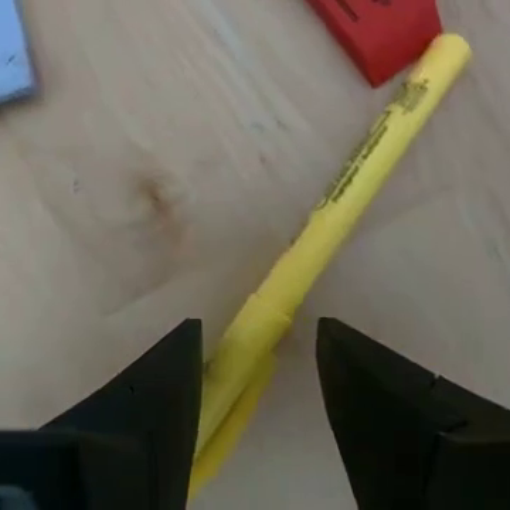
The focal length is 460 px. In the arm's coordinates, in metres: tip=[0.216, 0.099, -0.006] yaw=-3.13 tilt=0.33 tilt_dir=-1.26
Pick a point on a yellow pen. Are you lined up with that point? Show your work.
Yellow pen: at (238, 367)
Going straight down, the gripper lands at: (257, 332)
Gap right in the picture ≈ -0.004 m
Gap up in the picture ≈ -0.008 m
Picture right, in the arm's axes = (cos(yaw), sin(yaw)) = (cos(-3.13), sin(-3.13)) = (-1.000, -0.012)
Picture up, in the arm's axes = (-sin(yaw), cos(yaw)) = (0.012, -1.000)
Move = gap right × picture right + gap up × picture up = -0.004 × (-1.000, -0.012) + (-0.008) × (0.012, -1.000) = (0.004, 0.008) m
New position = tip + move = (0.216, 0.099) + (0.004, 0.008) = (0.220, 0.107) m
Distance to move = √(0.004² + 0.008²) = 0.009 m
Lined up (within 0.02 m)? 0.009 < 0.02, so yes
